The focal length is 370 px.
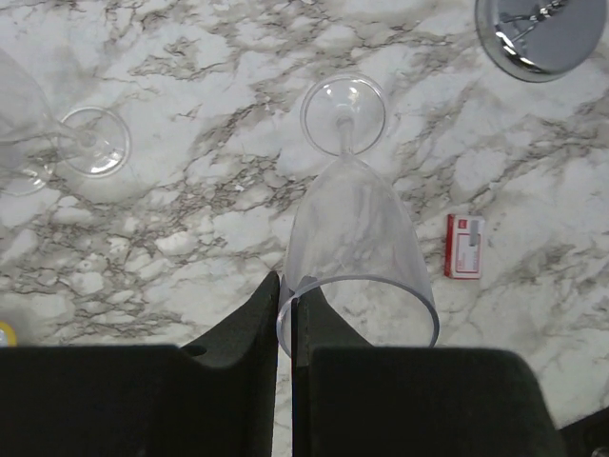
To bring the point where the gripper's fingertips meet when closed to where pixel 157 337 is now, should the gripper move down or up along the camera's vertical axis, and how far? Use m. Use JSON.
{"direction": "down", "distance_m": 0.087}

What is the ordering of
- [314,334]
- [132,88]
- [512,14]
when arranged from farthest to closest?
1. [512,14]
2. [132,88]
3. [314,334]

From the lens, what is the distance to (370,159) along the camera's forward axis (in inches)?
15.64

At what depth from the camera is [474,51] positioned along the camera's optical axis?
407 millimetres

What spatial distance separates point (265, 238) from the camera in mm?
386

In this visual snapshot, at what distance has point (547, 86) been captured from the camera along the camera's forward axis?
1.386ft

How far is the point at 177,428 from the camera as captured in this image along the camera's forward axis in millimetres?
32

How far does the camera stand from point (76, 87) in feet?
1.16

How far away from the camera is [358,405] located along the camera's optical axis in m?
0.03

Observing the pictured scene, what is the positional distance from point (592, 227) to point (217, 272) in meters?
0.44

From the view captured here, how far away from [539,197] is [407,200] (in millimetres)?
161

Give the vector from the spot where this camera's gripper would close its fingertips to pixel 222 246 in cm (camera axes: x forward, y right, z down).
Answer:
(23.1, -8.0, -0.6)

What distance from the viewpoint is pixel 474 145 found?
0.41 metres

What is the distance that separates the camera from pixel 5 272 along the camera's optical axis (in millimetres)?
352

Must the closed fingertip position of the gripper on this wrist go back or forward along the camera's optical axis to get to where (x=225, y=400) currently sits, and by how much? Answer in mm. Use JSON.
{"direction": "back", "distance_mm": 101}

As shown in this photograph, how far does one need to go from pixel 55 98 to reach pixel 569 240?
0.57 meters

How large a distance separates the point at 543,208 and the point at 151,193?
433 mm

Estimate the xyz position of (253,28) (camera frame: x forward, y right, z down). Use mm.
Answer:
(373, -55, -207)

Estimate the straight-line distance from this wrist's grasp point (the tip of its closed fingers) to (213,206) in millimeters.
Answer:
248

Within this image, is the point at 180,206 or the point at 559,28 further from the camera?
the point at 559,28

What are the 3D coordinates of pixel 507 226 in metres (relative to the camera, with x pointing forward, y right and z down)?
(0.424, 0.229, -0.009)

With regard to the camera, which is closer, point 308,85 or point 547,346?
point 308,85

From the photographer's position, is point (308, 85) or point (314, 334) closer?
point (314, 334)

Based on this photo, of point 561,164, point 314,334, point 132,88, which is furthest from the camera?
point 561,164

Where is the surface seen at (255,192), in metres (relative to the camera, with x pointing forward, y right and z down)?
(0.382, -0.054, -0.042)

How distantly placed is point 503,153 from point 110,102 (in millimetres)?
418

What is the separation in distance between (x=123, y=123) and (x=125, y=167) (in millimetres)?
42
